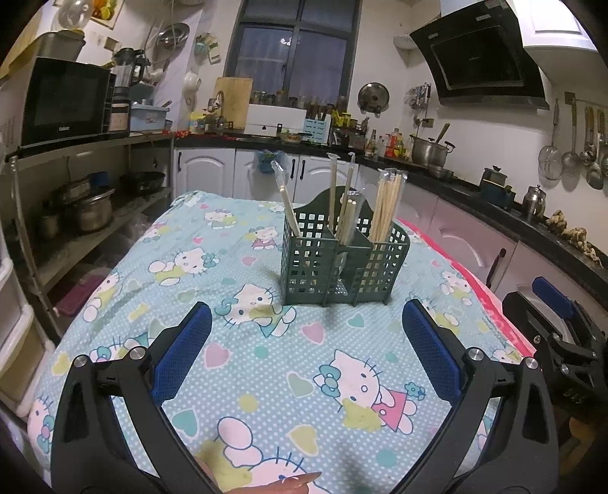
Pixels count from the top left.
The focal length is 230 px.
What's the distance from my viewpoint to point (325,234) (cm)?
34.4cm
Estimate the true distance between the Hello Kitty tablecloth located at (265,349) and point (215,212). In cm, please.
46.0cm
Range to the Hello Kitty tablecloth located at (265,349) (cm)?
24.4cm
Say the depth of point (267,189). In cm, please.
148.8cm
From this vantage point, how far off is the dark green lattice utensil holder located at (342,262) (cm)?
31.3cm
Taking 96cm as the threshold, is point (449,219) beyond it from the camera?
No
